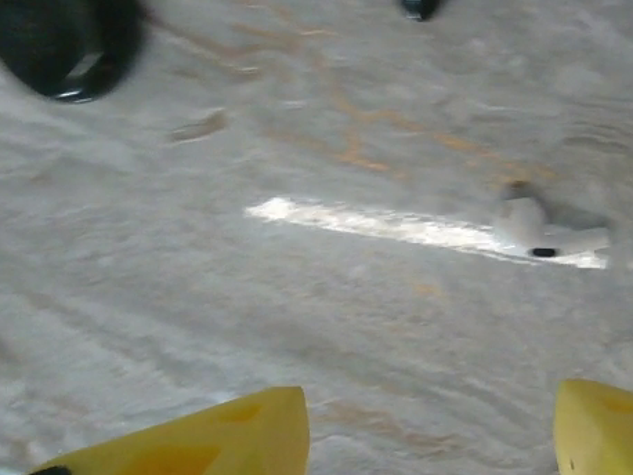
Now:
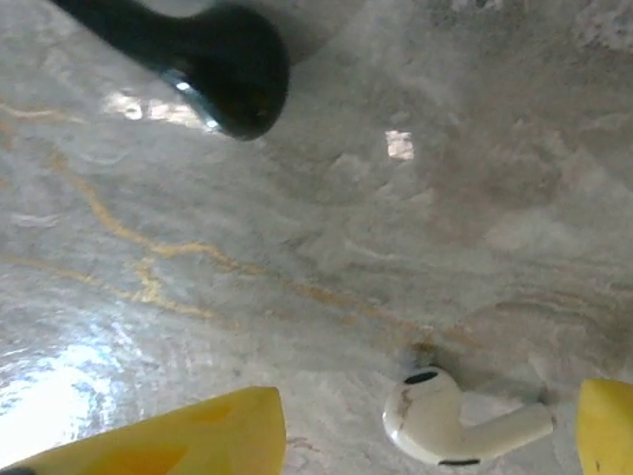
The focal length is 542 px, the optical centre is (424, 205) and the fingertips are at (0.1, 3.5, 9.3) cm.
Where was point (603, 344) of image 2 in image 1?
out of view
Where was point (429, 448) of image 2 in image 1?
[521, 244]
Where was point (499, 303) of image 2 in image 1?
[565, 139]
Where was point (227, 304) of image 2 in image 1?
[397, 157]
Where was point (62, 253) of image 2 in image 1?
[306, 127]
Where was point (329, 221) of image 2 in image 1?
[461, 86]
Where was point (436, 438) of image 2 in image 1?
[528, 232]
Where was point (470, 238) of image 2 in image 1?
[544, 89]
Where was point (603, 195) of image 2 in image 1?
[619, 49]
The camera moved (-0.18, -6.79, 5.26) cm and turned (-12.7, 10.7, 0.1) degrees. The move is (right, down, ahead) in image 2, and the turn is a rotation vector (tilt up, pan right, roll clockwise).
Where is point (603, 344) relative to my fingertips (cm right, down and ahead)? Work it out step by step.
Same point in image 1: out of view, so can't triangulate
Depth by eye ≈ 9.6 cm
Right of the camera = (x - centre x) · depth / focal length = (603 - 424) · 9.6 / 542 = 3.2 cm
Down from the camera = (y - centre y) · depth / focal length = (344 - 205) · 9.6 / 542 = 2.5 cm
Offset = (right, down, depth) - fingertips = (3.2, 2.5, 9.6) - (0.1, 3.5, 9.3) = (3.1, -1.0, 0.3) cm
If I closed now, would that point be between the fingertips? maybe
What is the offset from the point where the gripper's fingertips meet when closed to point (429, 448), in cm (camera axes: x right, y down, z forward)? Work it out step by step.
Same point in image 1: (521, 244)
Lens distortion: small
Without the rotation = (521, 244) rotated by (12.7, -10.7, -0.1) degrees = (419, 123)
Parallax in y = 123 - 448 = -325 px
Pixels from centre = 123 - 205 = -82 px
Depth = (focal length · move down - pixels from centre · move ahead) / parallax = (542 · (-6.79) - (-82) · 5.26) / (-325) = (-3680.18 - (-431.32)) / (-325) = -3248.86 / (-325) = 10.0 cm
Right of the camera = (x - centre x) · depth / focal length = (429 - 424) · 10.0 / 542 = 0.1 cm
Down from the camera = (y - centre y) · depth / focal length = (448 - 205) · 10.0 / 542 = 4.5 cm
Offset = (right, down, depth) - fingertips = (0.1, 4.5, 10.0) - (0.1, 3.5, 9.3) = (0.0, 1.0, 0.7) cm
If I closed now, would that point be between the fingertips? maybe
